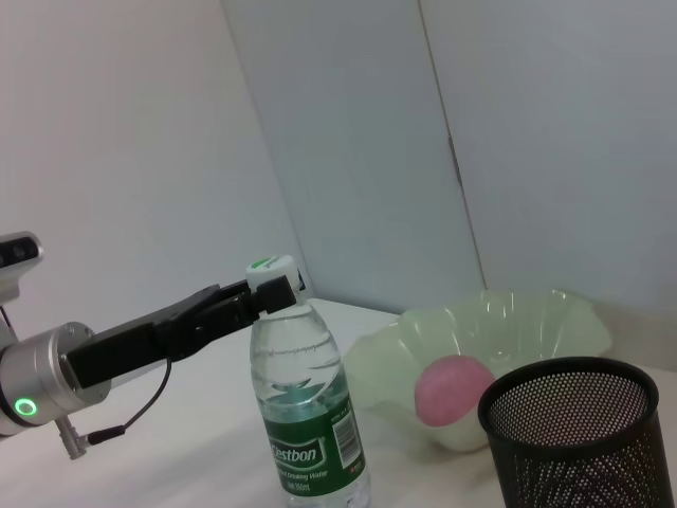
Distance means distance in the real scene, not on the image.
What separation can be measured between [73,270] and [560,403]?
2.093ft

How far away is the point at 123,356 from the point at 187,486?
0.173m

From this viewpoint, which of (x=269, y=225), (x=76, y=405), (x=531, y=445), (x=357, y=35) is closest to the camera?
(x=531, y=445)

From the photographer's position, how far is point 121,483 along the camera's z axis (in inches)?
22.15

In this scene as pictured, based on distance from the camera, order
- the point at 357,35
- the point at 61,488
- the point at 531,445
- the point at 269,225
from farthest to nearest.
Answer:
the point at 269,225 > the point at 357,35 > the point at 61,488 > the point at 531,445

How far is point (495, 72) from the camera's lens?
0.528 metres

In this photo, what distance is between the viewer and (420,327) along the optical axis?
60.3cm

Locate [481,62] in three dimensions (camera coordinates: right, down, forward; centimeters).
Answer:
(11.3, -16.1, 53.7)

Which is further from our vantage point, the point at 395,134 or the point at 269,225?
the point at 269,225

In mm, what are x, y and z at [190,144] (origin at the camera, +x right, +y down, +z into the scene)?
(-206, -148, 856)

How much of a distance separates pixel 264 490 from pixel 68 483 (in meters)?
0.221

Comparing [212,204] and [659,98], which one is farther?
[212,204]

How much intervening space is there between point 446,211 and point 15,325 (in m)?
0.522

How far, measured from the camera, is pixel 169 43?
827 mm

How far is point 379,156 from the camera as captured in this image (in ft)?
2.327

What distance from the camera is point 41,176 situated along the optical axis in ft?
2.497

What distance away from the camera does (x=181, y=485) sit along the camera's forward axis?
52.9 cm

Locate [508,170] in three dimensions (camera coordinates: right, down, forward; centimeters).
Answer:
(14.1, -7.4, 55.9)

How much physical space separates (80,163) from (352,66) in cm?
35.4

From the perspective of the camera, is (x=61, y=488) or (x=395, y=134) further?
(x=395, y=134)

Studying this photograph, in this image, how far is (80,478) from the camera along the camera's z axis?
590 millimetres

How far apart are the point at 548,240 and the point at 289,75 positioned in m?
0.409

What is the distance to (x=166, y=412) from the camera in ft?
2.247
